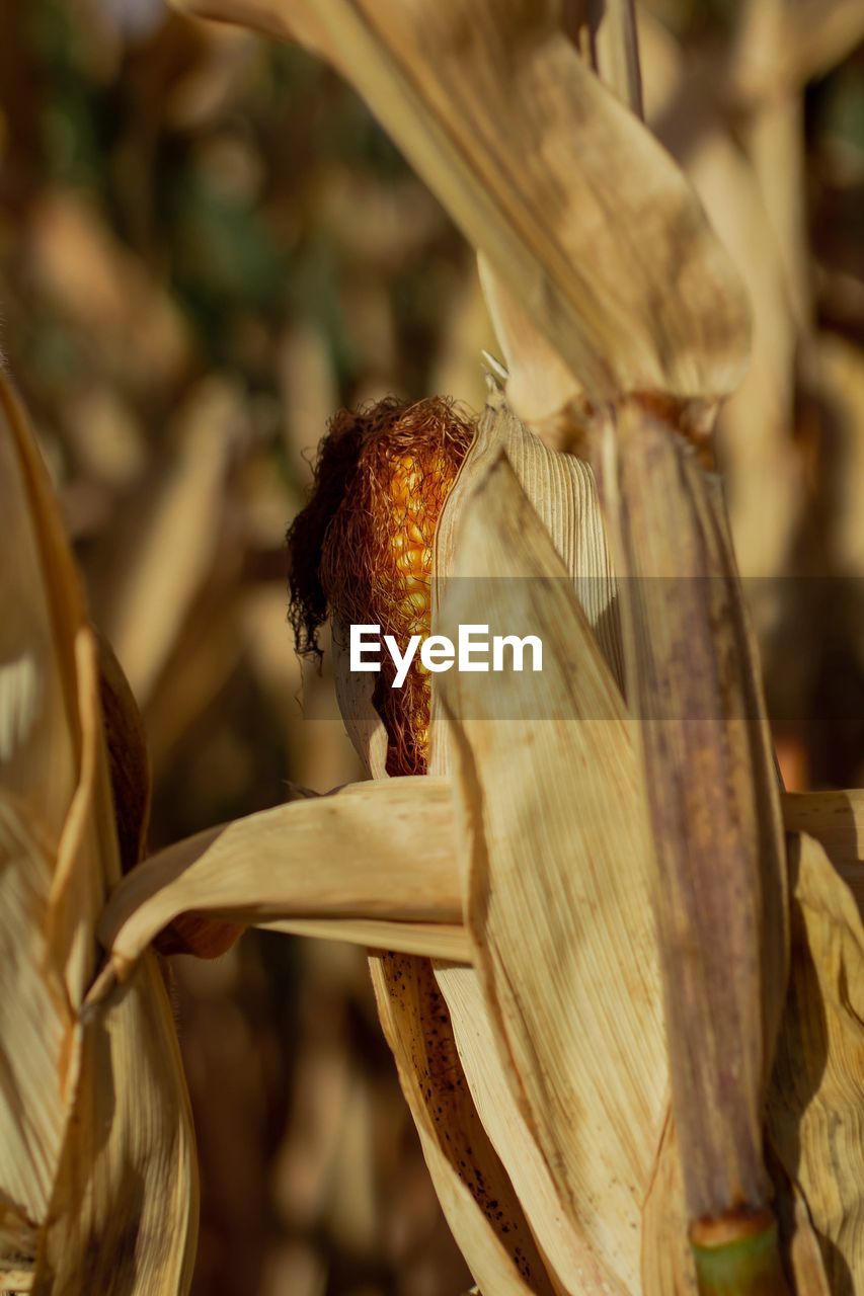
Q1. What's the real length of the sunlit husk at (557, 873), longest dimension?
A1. roughly 0.16 m

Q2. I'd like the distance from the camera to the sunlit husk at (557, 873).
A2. roughly 0.37 m

